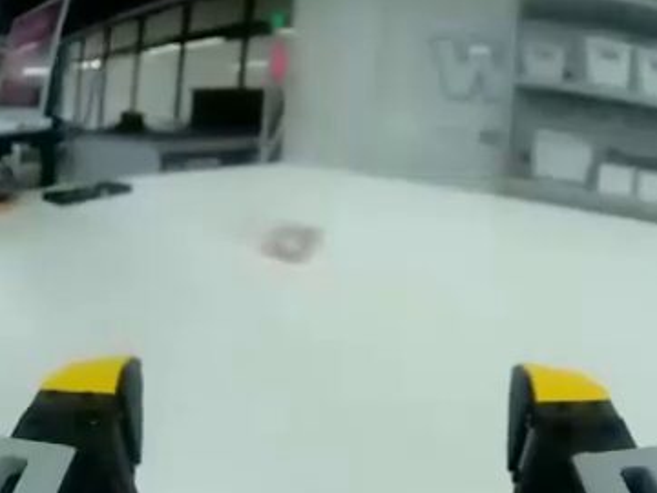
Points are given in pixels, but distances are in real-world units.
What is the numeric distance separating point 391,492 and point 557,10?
2547mm

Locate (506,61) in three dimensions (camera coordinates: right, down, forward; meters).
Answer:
(1.238, -1.223, 2.232)

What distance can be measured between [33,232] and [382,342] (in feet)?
1.383

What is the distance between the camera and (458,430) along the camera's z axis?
0.187 meters

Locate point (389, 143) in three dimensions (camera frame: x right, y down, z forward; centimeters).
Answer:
(44.6, -73.5, 270.2)

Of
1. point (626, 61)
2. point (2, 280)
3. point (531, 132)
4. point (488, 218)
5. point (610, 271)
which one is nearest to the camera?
point (2, 280)

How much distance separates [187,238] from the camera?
1.480 ft

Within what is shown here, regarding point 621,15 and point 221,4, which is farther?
point 221,4

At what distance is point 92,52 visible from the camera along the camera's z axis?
4.090 metres

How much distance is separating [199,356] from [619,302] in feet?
1.367

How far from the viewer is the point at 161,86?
4.021 meters

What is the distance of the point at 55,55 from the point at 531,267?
32.21 inches

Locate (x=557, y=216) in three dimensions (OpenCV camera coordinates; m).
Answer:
(0.540, -0.054, 0.800)

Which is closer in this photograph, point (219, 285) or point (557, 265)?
point (219, 285)

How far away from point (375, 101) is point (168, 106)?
2.711 metres

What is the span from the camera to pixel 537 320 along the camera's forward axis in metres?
0.311

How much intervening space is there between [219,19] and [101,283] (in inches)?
165.94

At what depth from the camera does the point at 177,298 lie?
0.304 meters

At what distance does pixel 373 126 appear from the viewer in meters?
2.665

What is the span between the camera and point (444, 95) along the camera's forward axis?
247.7cm

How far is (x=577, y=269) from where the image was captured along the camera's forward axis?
44.7cm

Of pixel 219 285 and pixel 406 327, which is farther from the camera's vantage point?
pixel 219 285

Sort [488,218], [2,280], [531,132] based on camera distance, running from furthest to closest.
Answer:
[531,132]
[488,218]
[2,280]
